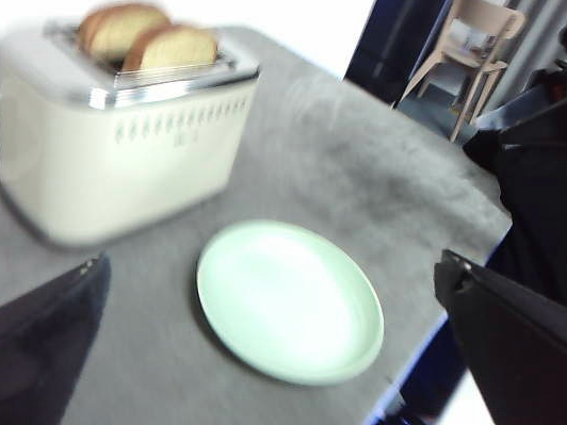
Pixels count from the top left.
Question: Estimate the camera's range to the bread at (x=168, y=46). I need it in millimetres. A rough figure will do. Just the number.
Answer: 450

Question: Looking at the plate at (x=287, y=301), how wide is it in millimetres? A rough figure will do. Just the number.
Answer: 204

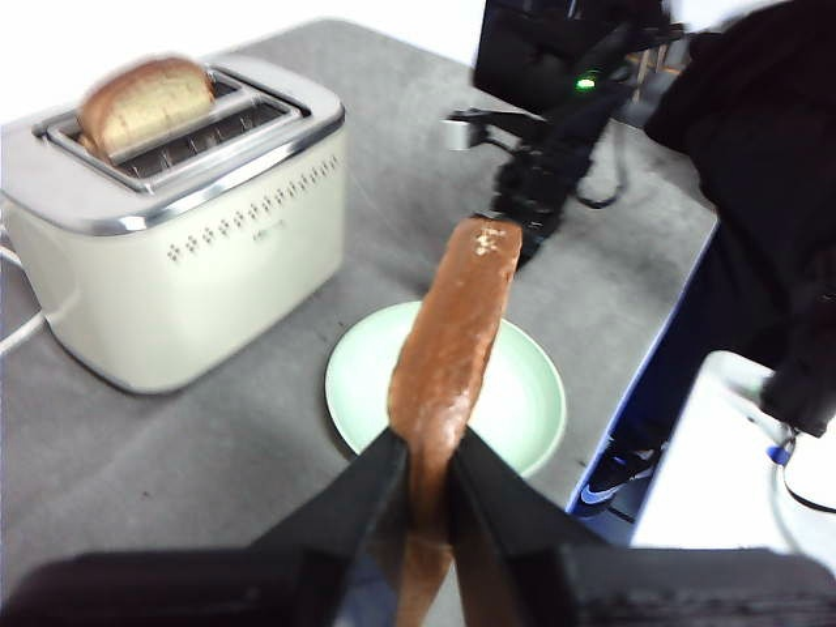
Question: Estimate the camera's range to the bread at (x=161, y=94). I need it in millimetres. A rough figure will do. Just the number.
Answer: 415

